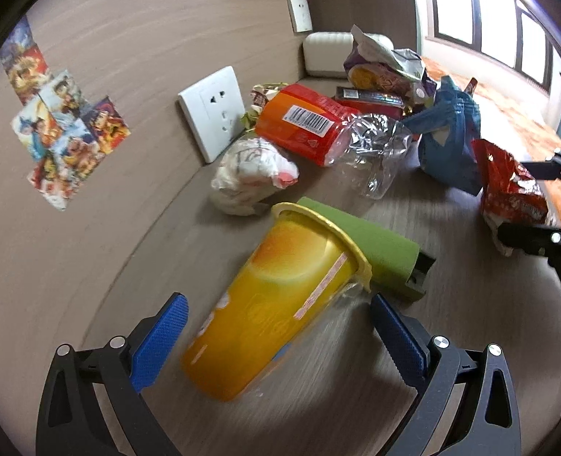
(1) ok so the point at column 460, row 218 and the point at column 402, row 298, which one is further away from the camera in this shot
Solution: The point at column 460, row 218.
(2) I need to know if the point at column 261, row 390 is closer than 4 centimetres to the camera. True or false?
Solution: False.
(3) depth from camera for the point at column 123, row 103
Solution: Around 9.9 centimetres.
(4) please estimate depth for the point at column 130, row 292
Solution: Around 12.5 centimetres.
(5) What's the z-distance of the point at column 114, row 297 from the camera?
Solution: Around 12.4 centimetres.
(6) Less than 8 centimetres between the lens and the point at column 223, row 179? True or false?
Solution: False.
